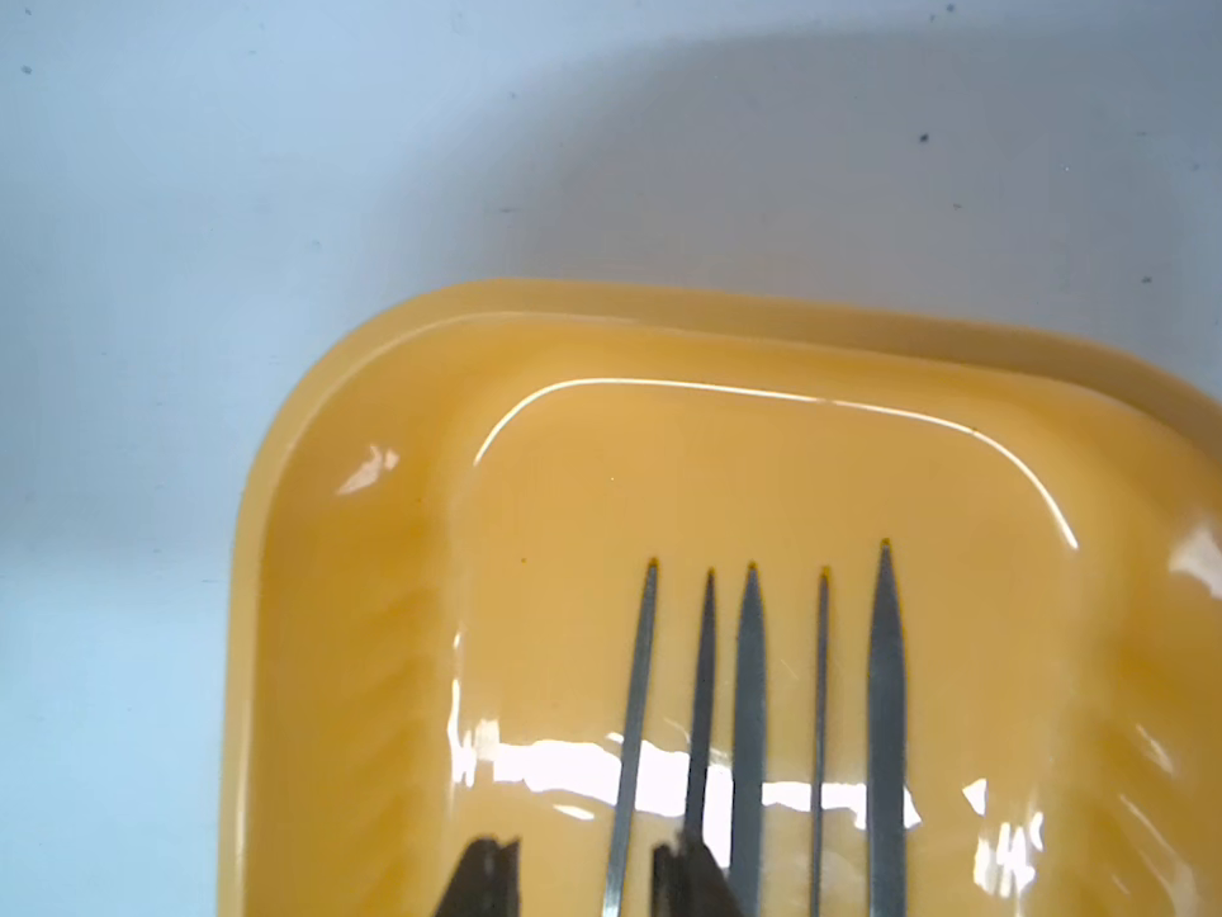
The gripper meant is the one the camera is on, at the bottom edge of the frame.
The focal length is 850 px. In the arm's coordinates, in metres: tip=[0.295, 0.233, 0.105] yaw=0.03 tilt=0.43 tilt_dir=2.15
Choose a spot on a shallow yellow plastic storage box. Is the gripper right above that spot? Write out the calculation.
Shallow yellow plastic storage box: at (525, 440)
Spot straight below the gripper: (675, 599)
Gap right in the picture ≈ -0.035 m
Gap up in the picture ≈ 0.032 m
Picture right, in the arm's axes = (cos(yaw), sin(yaw)) = (cos(0.03), sin(0.03)) = (1.000, 0.030)
Picture up, in the arm's axes = (-sin(yaw), cos(yaw)) = (-0.030, 1.000)
Move = gap right × picture right + gap up × picture up = -0.035 × (1.000, 0.030) + 0.032 × (-0.030, 1.000) = (-0.036, 0.031) m
Goal = tip + move = (0.295, 0.233) + (-0.036, 0.031) = (0.259, 0.264) m
Distance to move = √((-0.036)² + 0.031²) = 0.048 m
Lined up (within 0.02 m)? 0.048 ≥ 0.02, so no
